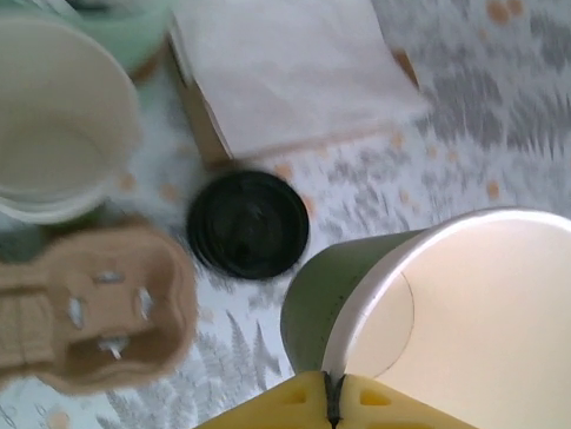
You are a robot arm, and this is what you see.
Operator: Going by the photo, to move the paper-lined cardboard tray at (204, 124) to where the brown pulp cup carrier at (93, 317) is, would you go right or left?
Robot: left
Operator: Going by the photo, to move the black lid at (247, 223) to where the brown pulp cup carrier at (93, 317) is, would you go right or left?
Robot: left
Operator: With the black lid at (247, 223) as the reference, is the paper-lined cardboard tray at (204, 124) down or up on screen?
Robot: up
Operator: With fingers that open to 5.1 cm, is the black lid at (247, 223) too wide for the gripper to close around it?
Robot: Yep
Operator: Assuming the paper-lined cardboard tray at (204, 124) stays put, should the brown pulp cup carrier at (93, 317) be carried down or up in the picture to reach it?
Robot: up
